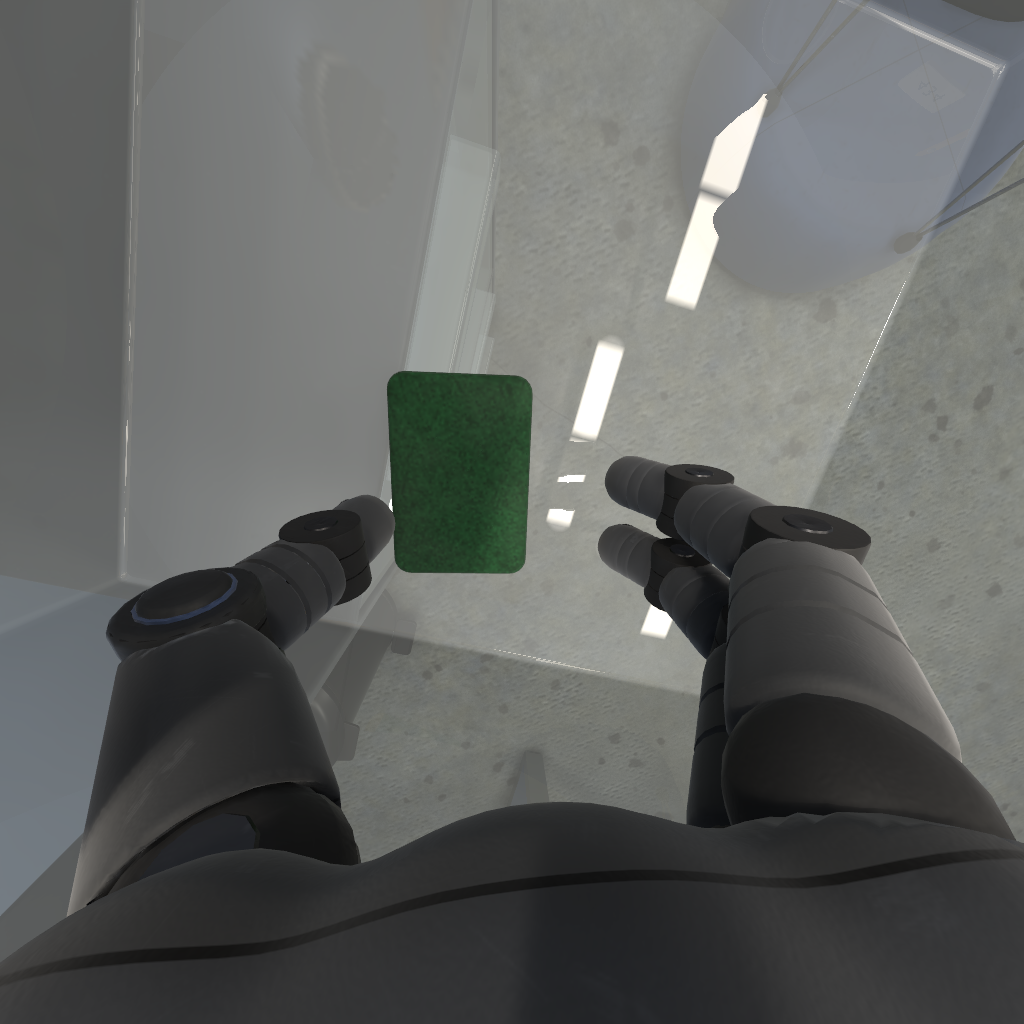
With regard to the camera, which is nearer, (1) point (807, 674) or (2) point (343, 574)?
(1) point (807, 674)

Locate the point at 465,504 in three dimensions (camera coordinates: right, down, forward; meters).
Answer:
(-0.022, -0.004, 0.176)

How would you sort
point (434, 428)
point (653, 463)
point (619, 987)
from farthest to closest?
point (434, 428), point (653, 463), point (619, 987)

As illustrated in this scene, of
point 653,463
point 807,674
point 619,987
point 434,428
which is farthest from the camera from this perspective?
point 434,428

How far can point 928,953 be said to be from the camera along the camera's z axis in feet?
0.077

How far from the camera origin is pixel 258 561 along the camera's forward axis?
9.8cm

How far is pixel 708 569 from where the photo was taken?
0.125 metres

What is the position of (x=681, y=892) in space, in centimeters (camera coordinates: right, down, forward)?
(1.1, 2.6, 2.5)

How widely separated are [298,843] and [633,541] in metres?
0.130

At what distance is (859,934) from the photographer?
2.5 centimetres

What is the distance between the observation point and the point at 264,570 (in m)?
0.095

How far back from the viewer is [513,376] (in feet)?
0.537

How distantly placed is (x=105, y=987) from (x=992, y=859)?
0.063 metres

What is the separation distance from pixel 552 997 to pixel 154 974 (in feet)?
0.091

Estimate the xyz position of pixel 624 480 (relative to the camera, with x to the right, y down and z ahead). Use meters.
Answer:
(0.042, -0.012, 0.139)

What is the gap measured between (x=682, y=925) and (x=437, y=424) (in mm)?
164

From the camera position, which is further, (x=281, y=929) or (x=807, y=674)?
(x=807, y=674)

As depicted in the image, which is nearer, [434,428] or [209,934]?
[209,934]

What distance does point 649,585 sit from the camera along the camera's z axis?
0.465 feet

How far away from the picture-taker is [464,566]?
0.183 meters

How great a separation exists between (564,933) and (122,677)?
0.282ft

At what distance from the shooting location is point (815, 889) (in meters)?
0.027
